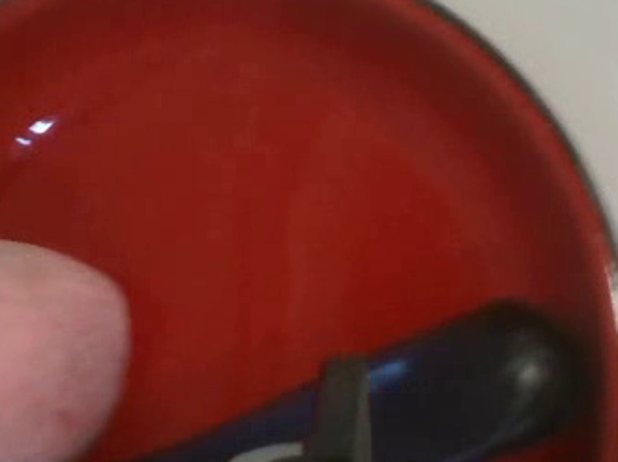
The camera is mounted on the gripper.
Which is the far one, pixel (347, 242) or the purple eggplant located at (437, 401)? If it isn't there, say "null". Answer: Pixel (347, 242)
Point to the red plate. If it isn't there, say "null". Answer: (270, 148)
